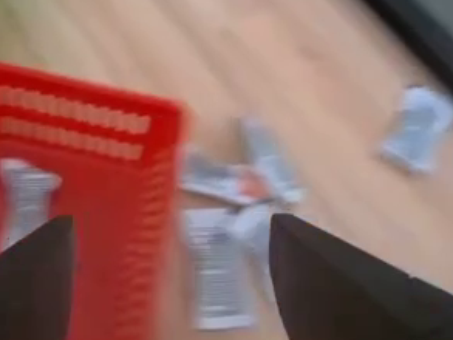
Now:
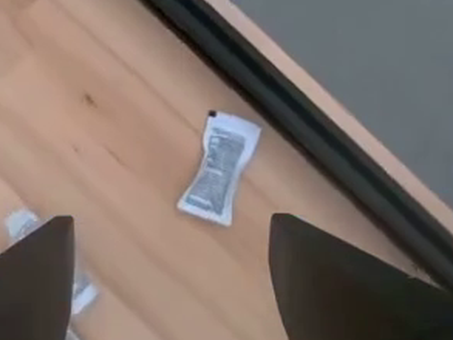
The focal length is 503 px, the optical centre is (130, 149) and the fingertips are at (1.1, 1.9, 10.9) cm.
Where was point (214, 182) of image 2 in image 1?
[411, 137]
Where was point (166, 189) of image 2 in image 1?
[366, 133]
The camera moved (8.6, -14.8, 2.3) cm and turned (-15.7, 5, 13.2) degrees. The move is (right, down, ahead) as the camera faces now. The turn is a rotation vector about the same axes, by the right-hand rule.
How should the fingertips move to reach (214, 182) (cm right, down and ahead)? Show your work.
Same point in image 1: (411, 137)
Lens distortion: small
Corrected for the turn = (411, 137) rotated by (15.7, -5, -13.2) degrees = (345, -62)
Disparity in y = -62 - 182 = -244 px
Pixels from centre = -62 - 149 = -211 px
Depth = (focal length * move down - pixels from centre * move ahead) / disparity = (503 * (-14.8) - (-211) * 2.3) / (-244) = (-7444.4 - (-485.3)) / (-244) = -6959.1 / (-244) = 28.5 cm
Right of the camera = (x - centre x) * depth / focal length = (214 - 130) * 28.5 / 503 = 4.8 cm
Down from the camera = (y - centre y) * depth / focal length = (182 - 149) * 28.5 / 503 = 1.9 cm
From the fingertips = (right, down, depth) - fingertips = (4.8, 1.9, 28.5) - (1.1, 1.9, 10.9) = (3.7, 0.0, 17.6) cm
Between the fingers? no
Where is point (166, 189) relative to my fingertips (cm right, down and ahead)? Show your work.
Same point in image 1: (366, 133)
Lens distortion: small
Corrected for the turn = (366, 133) rotated by (15.7, -5, -13.2) degrees = (301, -57)
Disparity in y = -57 - 189 = -246 px
Pixels from centre = -57 - 149 = -206 px
Depth = (focal length * move down - pixels from centre * move ahead) / disparity = (503 * (-14.8) - (-206) * 2.3) / (-246) = (-7444.4 - (-473.8)) / (-246) = -6970.6 / (-246) = 28.3 cm
Right of the camera = (x - centre x) * depth / focal length = (166 - 130) * 28.3 / 503 = 2.0 cm
Down from the camera = (y - centre y) * depth / focal length = (189 - 149) * 28.3 / 503 = 2.3 cm
From the fingertips = (right, down, depth) - fingertips = (2.0, 2.3, 28.3) - (1.1, 1.9, 10.9) = (0.9, 0.4, 17.4) cm
Between the fingers? no
